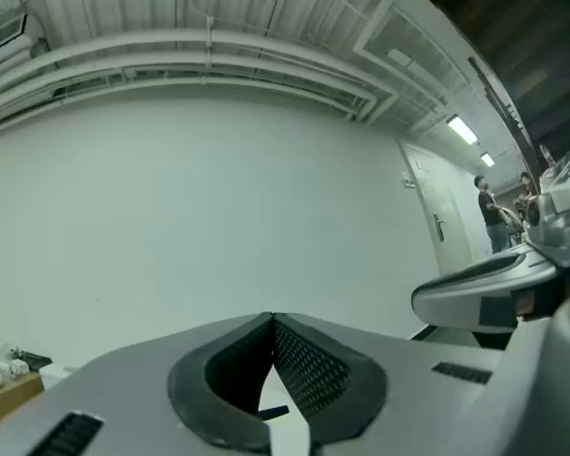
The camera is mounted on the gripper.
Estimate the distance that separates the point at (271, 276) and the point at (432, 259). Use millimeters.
1666

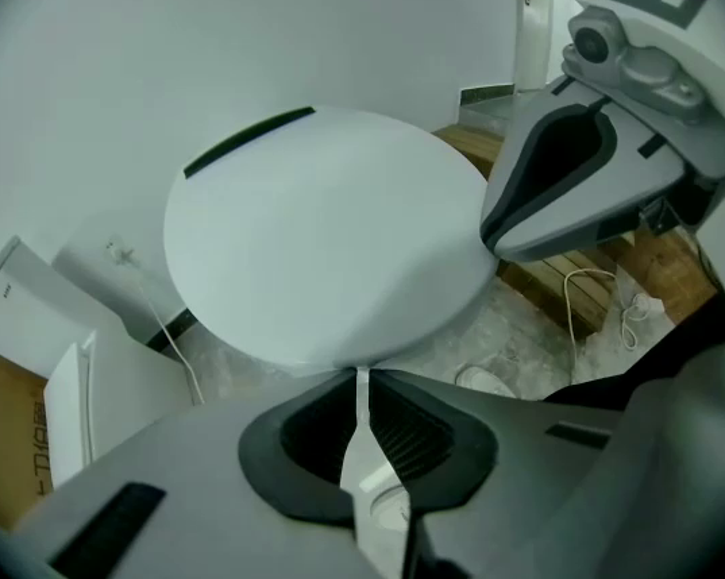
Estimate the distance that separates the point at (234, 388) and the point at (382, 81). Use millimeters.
1167

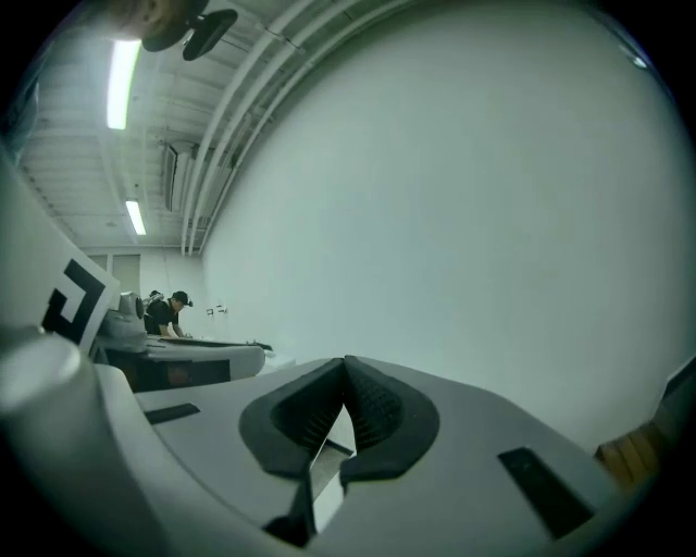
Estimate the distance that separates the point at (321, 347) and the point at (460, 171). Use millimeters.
983

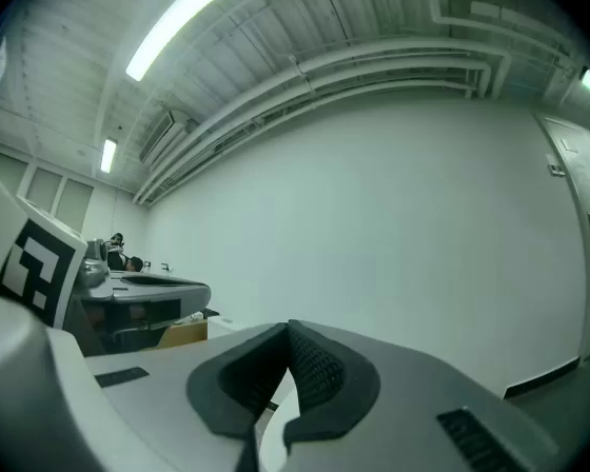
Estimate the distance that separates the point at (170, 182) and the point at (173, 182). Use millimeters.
92

